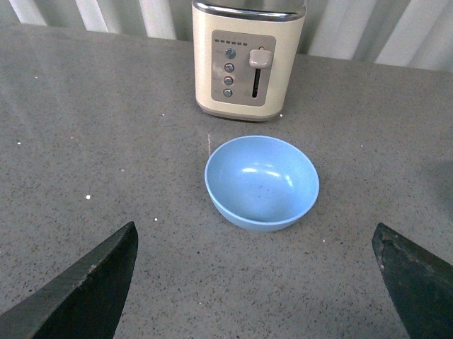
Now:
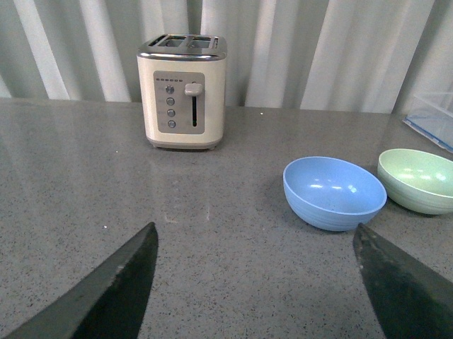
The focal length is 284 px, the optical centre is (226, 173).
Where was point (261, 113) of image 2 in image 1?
[327, 67]
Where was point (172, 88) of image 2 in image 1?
[233, 52]
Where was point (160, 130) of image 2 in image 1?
[213, 98]
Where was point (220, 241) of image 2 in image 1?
[277, 254]
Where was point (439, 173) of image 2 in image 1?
out of view
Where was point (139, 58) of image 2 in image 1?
[194, 9]
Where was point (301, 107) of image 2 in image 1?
[378, 61]
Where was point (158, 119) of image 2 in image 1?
[212, 85]
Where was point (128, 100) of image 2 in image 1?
[173, 37]
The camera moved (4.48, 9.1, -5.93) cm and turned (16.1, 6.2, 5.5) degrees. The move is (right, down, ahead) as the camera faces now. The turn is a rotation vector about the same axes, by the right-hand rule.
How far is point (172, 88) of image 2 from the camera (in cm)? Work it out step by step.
In image 1: (233, 52)
Lens distortion: small
Without the rotation = (233, 52) rotated by (-16.1, -6.2, -5.5) degrees = (195, 139)
Parallax in y = 139 − 88 = 51 px
Pixels from centre = 139 − 173 = -34 px
Depth = (focal length × move down − pixels from centre × move ahead) / parallax = (284 × 9.1 − (-34) × (-5.93)) / 51 = (2584.4 − 201.62) / 51 = 2382.78 / 51 = 46.7 cm
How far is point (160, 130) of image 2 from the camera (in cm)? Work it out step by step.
In image 1: (213, 98)
Lens distortion: small
Without the rotation = (213, 98) rotated by (-16.1, -6.2, -5.5) degrees = (179, 182)
Parallax in y = 182 − 130 = 52 px
Pixels from centre = 182 − 173 = 9 px
Depth = (focal length × move down − pixels from centre × move ahead) / parallax = (284 × 9.1 − 9 × (-5.93)) / 52 = (2584.4 − (-53.37)) / 52 = 2637.77 / 52 = 50.7 cm
